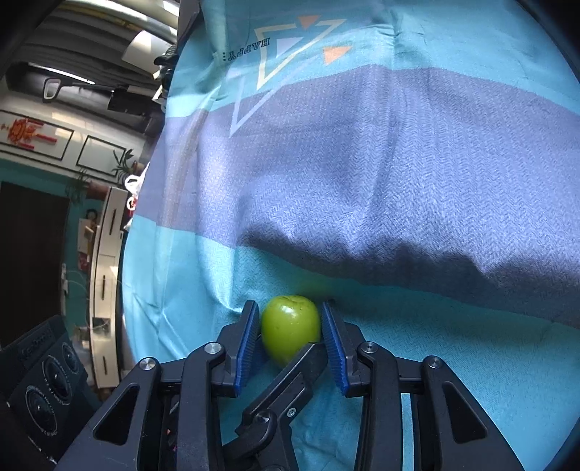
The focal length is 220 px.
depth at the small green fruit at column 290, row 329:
10 cm
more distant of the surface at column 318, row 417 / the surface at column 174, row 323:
the surface at column 174, row 323
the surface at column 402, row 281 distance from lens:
9 cm
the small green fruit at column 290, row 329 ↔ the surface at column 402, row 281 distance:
6 cm
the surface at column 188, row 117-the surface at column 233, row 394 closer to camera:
the surface at column 233, row 394
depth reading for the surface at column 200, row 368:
6 cm
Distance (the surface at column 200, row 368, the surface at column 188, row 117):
31 cm
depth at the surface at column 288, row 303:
11 cm
